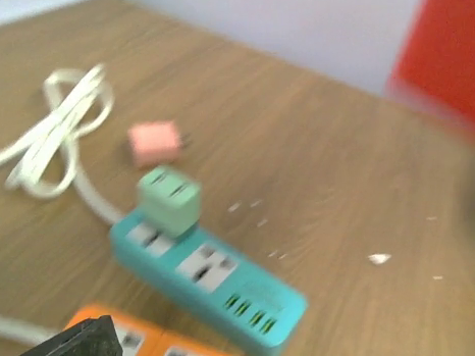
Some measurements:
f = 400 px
Q: If someone viewed this photo upside down, would the pale green plug at (169, 197) look lower than the pink plug at (156, 141) to them?
A: no
Q: Relative to the pink plug at (156, 141), is the camera's pointing error a rightward one?
A: yes
